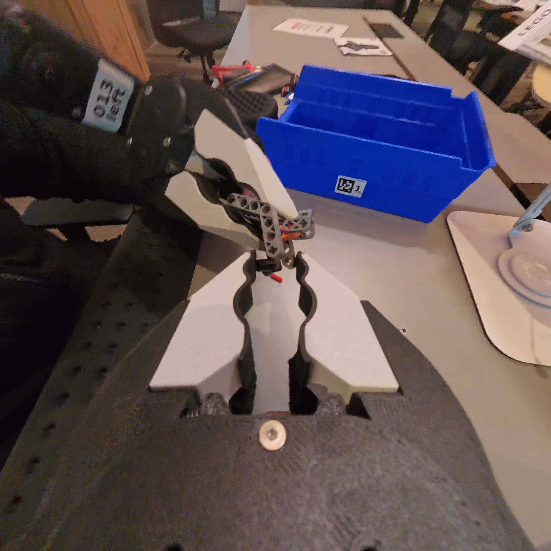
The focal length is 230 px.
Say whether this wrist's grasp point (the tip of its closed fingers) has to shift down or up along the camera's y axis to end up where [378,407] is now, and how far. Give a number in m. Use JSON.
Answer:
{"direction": "down", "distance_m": 0.048}

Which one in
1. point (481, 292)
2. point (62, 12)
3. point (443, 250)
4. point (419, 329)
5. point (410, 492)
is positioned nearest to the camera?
point (410, 492)

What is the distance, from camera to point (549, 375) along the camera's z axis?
235 millimetres

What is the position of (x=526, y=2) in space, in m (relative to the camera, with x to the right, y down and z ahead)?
(1.765, -1.925, 1.628)

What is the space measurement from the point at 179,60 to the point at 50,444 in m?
3.669

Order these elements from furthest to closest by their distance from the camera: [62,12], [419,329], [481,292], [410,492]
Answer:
1. [62,12]
2. [481,292]
3. [419,329]
4. [410,492]

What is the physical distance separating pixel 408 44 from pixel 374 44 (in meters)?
0.144

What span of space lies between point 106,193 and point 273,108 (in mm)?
346

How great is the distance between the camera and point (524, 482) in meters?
0.190

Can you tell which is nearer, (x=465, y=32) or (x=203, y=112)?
(x=203, y=112)

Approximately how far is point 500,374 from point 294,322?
21.4cm

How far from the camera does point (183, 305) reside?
0.090m

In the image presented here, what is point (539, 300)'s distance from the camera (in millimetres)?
271

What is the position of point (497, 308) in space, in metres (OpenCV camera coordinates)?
(0.259, 0.038, 0.271)

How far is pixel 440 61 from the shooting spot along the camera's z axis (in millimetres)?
794

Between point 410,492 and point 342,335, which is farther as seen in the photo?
point 342,335

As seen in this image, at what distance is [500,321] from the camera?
26.1 cm

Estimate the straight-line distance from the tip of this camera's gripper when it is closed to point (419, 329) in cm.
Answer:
20.6

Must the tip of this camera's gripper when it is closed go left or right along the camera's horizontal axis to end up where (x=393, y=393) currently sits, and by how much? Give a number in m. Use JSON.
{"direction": "right", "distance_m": 0.031}

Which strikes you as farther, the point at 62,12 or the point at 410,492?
the point at 62,12

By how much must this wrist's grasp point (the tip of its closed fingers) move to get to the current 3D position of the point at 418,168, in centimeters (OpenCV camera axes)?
(17.4, -11.6, 13.0)

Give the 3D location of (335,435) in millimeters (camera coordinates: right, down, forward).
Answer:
(13, 34, 49)

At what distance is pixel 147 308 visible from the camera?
0.242m

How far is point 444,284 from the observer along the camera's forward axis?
0.291 metres

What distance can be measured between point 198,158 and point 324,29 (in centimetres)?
126.8

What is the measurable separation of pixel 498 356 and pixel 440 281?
9.6 cm

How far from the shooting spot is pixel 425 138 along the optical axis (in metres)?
0.419
